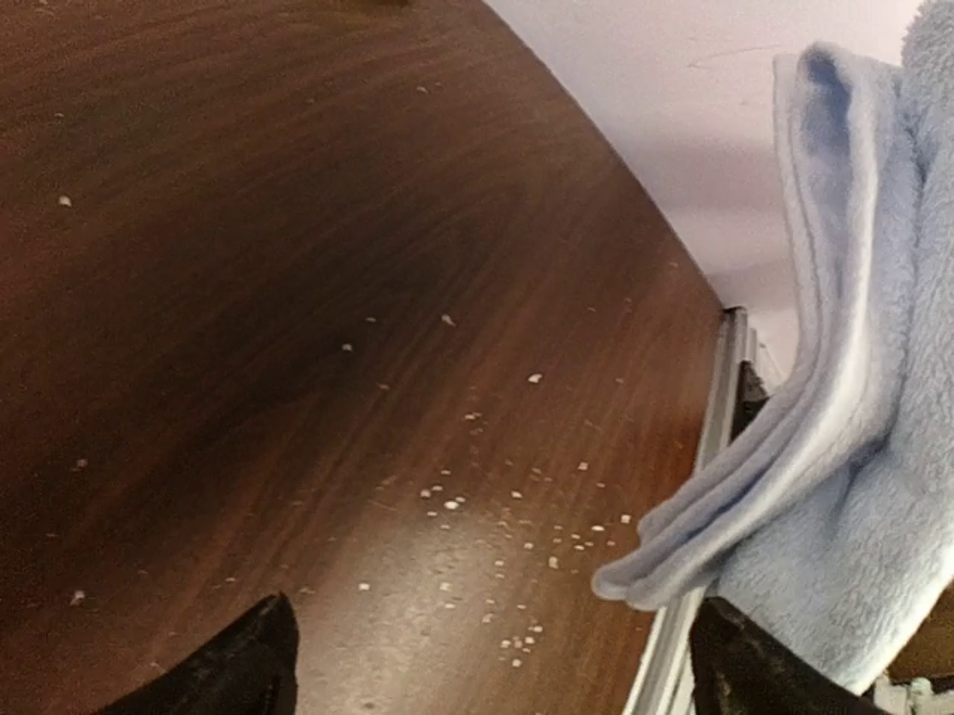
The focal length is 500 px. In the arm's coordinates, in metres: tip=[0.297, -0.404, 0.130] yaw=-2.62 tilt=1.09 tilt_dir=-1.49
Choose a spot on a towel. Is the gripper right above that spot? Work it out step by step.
Towel: pixel (823, 535)
Where the gripper would land: (304, 617)
Offset right in the image ~ 0.045 m
Offset up in the image ~ 0.014 m
Image right, in the arm's axes = (cos(yaw), sin(yaw)) = (cos(-2.62), sin(-2.62)) = (-0.867, -0.498)
Image up, in the arm's axes = (-sin(yaw), cos(yaw)) = (0.498, -0.867)
Move = offset right * image right + offset up * image up = 0.045 * (-0.867, -0.498) + 0.014 * (0.498, -0.867) = (-0.032, -0.035) m
Target = tip + move = (0.297, -0.404) + (-0.032, -0.035) = (0.265, -0.439) m
Length of the move = sqrt((-0.032)**2 + (-0.035)**2) = 0.047 m
Lined up (within 0.02 m)? 0.047 >= 0.02, so no
